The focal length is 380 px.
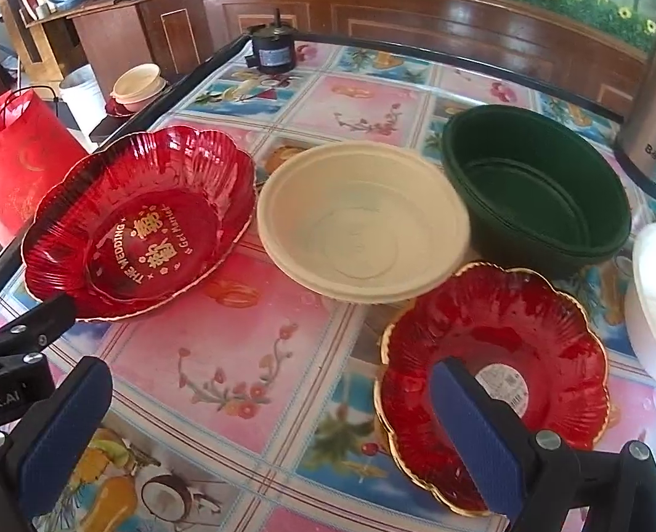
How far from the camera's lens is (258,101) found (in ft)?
1.350

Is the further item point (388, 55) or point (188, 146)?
point (388, 55)

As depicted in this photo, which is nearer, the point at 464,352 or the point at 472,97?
the point at 464,352

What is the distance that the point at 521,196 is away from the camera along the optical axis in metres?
0.317

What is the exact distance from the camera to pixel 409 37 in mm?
1011

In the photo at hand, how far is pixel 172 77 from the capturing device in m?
0.991

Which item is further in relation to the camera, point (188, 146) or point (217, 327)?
point (188, 146)

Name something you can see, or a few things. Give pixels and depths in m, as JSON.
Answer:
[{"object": "table", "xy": [275, 344], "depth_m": 0.241}, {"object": "cream bowl", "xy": [361, 227], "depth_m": 0.294}, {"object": "dark green bowl", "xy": [540, 196], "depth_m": 0.317}, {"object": "small black motor", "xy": [272, 48], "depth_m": 0.426}, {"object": "large red scalloped plate", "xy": [140, 227], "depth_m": 0.296}, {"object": "smaller red plate", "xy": [491, 374], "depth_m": 0.223}]

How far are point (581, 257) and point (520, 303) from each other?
53 millimetres

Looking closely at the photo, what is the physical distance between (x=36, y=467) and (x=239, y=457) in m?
0.159

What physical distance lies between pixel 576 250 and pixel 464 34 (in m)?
1.038

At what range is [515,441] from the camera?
0.072 metres

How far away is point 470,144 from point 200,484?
1.100ft

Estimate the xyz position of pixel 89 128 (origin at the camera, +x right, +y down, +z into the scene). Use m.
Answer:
(-1.157, -0.682, 1.507)

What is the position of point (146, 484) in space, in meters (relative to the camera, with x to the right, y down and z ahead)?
(-0.103, 0.134, 0.181)

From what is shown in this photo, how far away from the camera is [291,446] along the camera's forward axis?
0.203 m

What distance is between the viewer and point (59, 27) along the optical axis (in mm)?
1274

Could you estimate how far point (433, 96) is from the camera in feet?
1.369
